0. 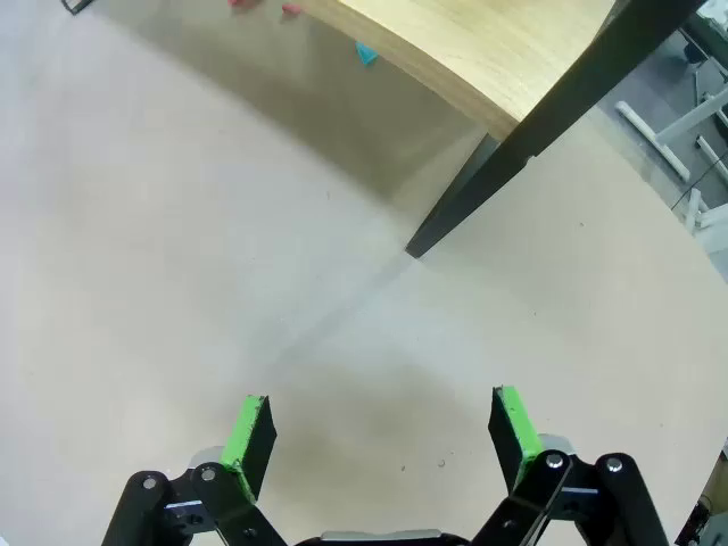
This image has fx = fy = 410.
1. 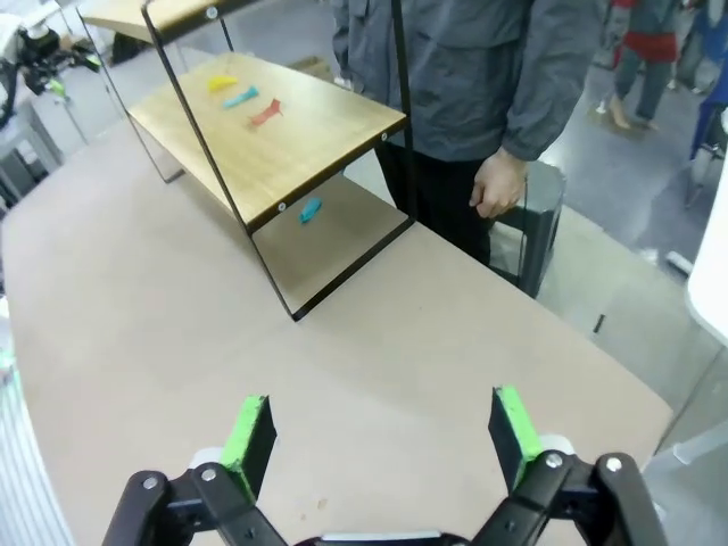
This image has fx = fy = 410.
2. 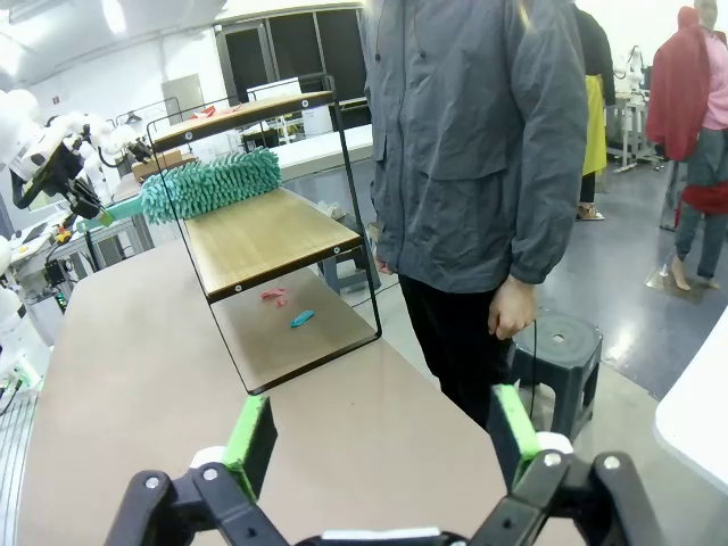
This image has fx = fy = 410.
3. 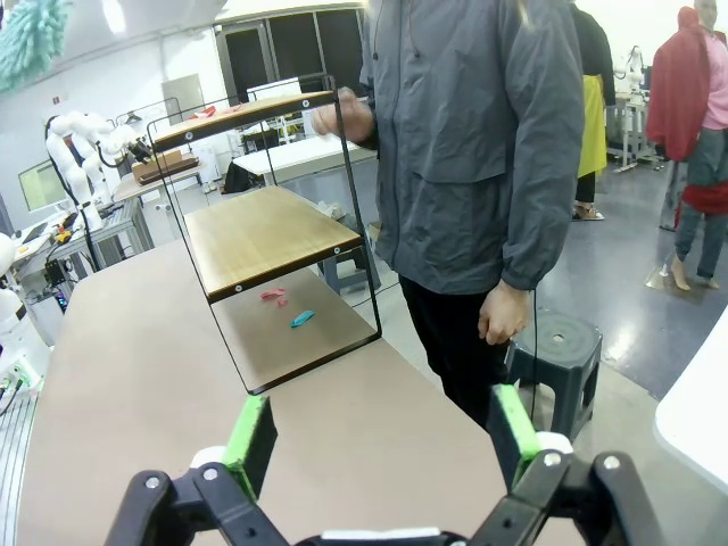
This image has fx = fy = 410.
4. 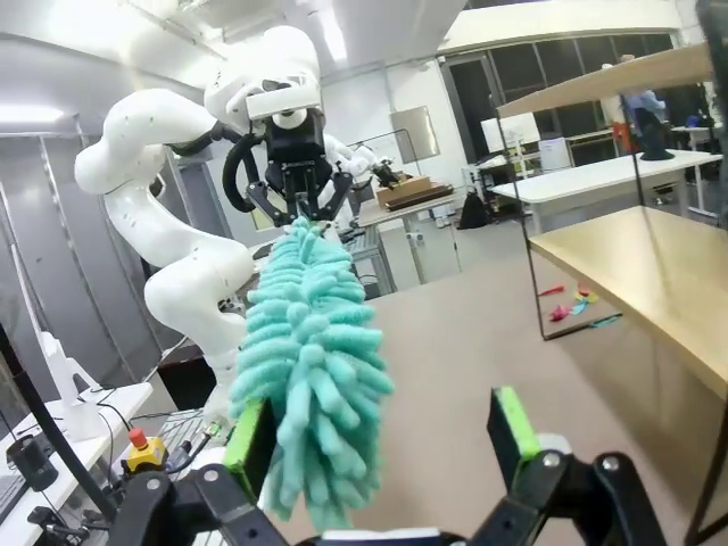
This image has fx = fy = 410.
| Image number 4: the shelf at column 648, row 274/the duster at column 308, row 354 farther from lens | the shelf |
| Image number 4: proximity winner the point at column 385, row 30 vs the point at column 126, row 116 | the point at column 126, row 116 |
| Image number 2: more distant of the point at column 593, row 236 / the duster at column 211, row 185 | the point at column 593, row 236 |
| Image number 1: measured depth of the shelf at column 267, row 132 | 41.2 centimetres |
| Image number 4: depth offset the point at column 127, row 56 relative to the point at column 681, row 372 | 195.6 centimetres |
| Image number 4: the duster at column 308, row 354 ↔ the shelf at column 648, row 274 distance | 33.1 centimetres |
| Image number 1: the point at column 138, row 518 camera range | 7.9 centimetres |
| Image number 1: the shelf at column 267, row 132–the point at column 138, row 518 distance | 40.3 centimetres |
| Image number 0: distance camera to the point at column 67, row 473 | 21.6 centimetres |
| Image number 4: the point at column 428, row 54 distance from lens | 542.3 centimetres |
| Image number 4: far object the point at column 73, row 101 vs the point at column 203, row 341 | the point at column 73, row 101 |
